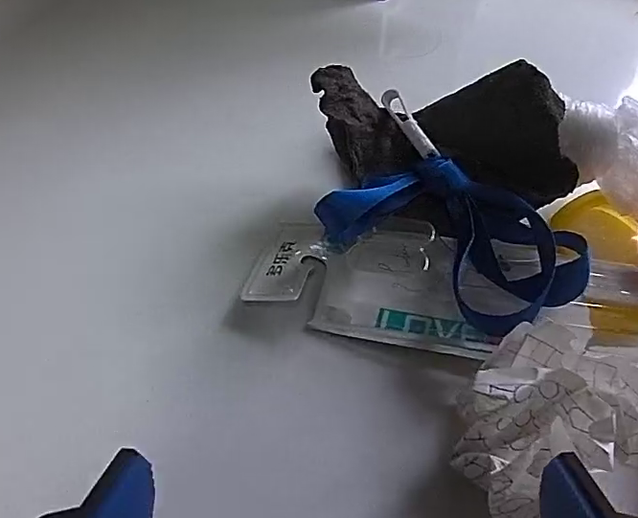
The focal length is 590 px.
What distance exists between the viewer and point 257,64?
349 millimetres

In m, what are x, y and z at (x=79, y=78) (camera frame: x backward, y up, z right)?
(-0.343, 0.117, -0.154)

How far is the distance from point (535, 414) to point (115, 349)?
158mm

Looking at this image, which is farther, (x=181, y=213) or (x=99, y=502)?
(x=181, y=213)

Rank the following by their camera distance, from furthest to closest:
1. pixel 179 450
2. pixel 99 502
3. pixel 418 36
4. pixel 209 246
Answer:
pixel 418 36, pixel 209 246, pixel 179 450, pixel 99 502

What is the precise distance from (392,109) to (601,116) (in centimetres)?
8.7

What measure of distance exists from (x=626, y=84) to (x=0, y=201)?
0.398m

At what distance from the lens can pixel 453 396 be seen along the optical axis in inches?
8.29

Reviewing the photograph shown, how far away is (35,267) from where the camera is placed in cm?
24.7

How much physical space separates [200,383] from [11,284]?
106 mm

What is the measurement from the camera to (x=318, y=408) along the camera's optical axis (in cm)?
20.8

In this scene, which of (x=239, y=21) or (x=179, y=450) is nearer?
(x=179, y=450)

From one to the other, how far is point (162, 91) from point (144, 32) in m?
0.082

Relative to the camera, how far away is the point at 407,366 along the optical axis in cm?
21.9

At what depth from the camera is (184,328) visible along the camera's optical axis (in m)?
0.228

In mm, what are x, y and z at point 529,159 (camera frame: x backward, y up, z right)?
(-222, 41, 83)

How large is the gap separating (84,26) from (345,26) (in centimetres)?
19.3

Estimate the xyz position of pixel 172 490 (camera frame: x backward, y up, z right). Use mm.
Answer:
(-186, -79, -51)

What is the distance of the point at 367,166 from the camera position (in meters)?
0.233

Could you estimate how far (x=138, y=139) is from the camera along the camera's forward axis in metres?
0.303

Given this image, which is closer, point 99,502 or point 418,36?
point 99,502

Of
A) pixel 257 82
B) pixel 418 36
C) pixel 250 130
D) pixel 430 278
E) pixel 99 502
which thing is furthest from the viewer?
pixel 418 36

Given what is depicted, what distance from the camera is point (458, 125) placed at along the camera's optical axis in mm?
244
